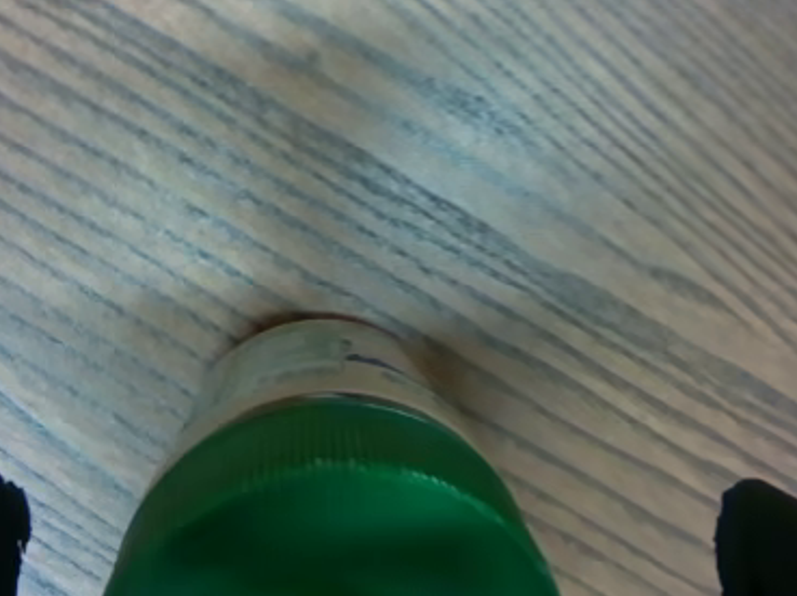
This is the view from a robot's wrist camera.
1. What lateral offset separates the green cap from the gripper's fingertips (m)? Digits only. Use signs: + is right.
-0.006
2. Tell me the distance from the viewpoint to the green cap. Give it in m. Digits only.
0.081
